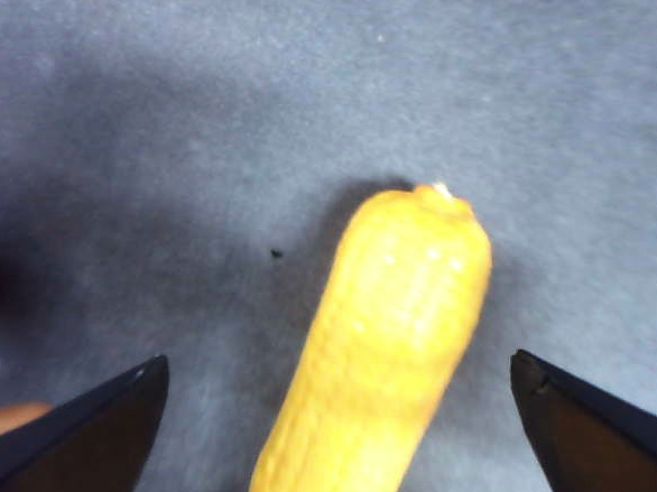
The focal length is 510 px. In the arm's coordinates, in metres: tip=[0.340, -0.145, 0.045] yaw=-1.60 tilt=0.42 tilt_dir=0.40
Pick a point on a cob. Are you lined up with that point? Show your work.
Cob: pixel (379, 355)
Where the gripper would land: (341, 369)
Offset right in the image ≈ 0.011 m
Offset up in the image ≈ 0.004 m
Image right, in the arm's axes = (cos(yaw), sin(yaw)) = (cos(-1.60), sin(-1.60)) = (-0.029, -1.000)
Image up, in the arm's axes = (-sin(yaw), cos(yaw)) = (1.000, -0.029)
Move = offset right × image right + offset up × image up = 0.011 × (-0.029, -1.000) + 0.004 × (1.000, -0.029) = (0.004, -0.011) m
New position = tip + move = (0.340, -0.145) + (0.004, -0.011) = (0.344, -0.156) m
Length of the move = √(0.004² + (-0.011)²) = 0.012 m
Lined up (within 0.02 m)? 0.012 < 0.02, so yes
